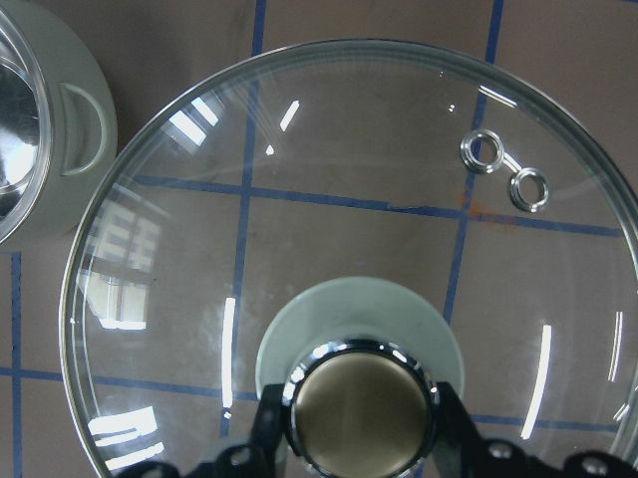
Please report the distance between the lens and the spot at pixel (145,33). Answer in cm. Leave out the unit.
46.2
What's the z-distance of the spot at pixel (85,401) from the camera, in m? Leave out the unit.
0.189
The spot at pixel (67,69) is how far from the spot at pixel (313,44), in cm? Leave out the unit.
28.5
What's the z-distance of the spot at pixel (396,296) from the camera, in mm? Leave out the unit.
158
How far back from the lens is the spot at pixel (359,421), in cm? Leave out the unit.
13.1
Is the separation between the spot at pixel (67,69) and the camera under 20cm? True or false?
false
